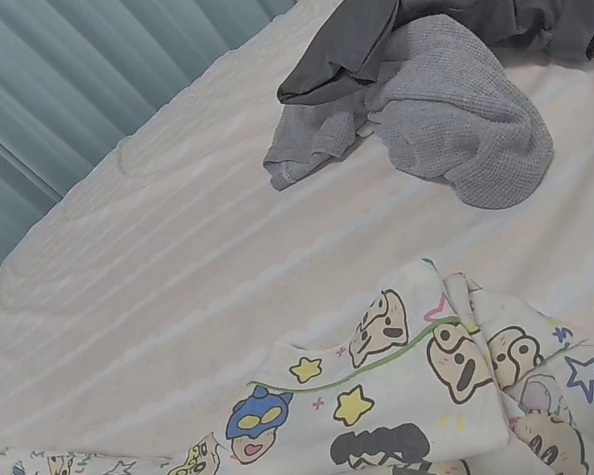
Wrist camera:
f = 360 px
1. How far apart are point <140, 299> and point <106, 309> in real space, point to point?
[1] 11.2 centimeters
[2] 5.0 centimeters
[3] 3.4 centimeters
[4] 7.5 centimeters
[4]
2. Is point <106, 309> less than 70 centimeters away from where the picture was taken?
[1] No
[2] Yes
[2]
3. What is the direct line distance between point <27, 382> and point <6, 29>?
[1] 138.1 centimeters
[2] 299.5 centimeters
[1]
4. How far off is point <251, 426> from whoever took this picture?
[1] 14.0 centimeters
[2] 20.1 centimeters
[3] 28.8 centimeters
[2]
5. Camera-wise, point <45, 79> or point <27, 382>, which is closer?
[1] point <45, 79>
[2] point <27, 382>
[2]
